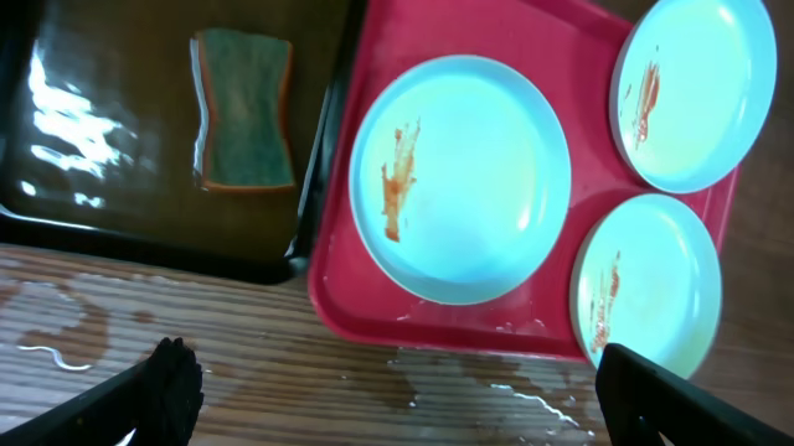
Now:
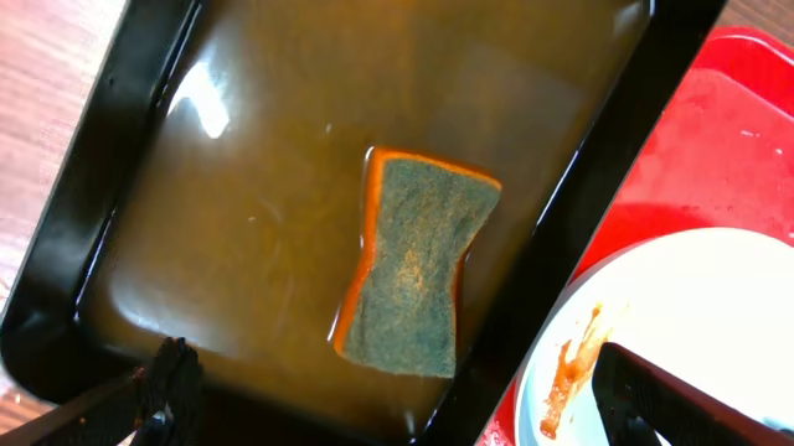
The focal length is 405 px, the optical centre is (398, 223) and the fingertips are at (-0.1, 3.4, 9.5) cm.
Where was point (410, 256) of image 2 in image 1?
[236, 98]
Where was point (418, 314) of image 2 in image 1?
[253, 139]
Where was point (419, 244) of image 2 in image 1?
[240, 89]
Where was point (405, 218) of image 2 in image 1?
[224, 71]
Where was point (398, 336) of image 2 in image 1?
[243, 158]
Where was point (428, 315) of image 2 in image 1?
[261, 140]
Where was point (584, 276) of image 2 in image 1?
[378, 99]
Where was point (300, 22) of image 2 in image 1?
out of view
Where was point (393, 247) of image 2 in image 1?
[223, 94]
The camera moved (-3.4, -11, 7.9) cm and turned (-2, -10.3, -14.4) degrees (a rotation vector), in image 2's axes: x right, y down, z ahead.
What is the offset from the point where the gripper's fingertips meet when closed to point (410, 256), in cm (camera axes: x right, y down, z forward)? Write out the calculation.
Same point in image 1: (236, 98)
Lens distortion: small
Corrected for the turn = (236, 98) rotated by (2, 10.3, 14.4) degrees = (349, 62)
Disparity in y = 62 - 256 = -194 px
Pixels from centre = 62 - 223 = -161 px
Depth = (focal length * move down - pixels from centre * move ahead) / disparity = (405 * (-11) - (-161) * 7.9) / (-194) = (-4455 - (-1271.9)) / (-194) = -3183.1 / (-194) = 16.4 cm
Right of the camera = (x - centre x) * depth / focal length = (410 - 398) * 16.4 / 405 = 0.5 cm
Down from the camera = (y - centre y) * depth / focal length = (256 - 223) * 16.4 / 405 = 1.3 cm
Offset = (right, down, depth) - fingertips = (0.5, 1.3, 16.4) - (-0.1, 3.4, 9.5) = (0.6, -2.1, 6.9) cm
Between the fingers? no
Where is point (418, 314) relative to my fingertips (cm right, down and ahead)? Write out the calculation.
Same point in image 1: (253, 139)
Lens distortion: small
Corrected for the turn = (253, 139) rotated by (2, 10.3, 14.4) degrees = (355, 104)
Disparity in y = 104 - 314 = -210 px
Pixels from centre = 104 - 223 = -119 px
Depth = (focal length * move down - pixels from centre * move ahead) / disparity = (405 * (-11) - (-119) * 7.9) / (-210) = (-4455 - (-940.1)) / (-210) = -3514.9 / (-210) = 16.7 cm
Right of the camera = (x - centre x) * depth / focal length = (418 - 398) * 16.7 / 405 = 0.8 cm
Down from the camera = (y - centre y) * depth / focal length = (314 - 223) * 16.7 / 405 = 3.8 cm
Offset = (right, down, depth) - fingertips = (0.8, 3.8, 16.7) - (-0.1, 3.4, 9.5) = (0.9, 0.4, 7.2) cm
Between the fingers? no
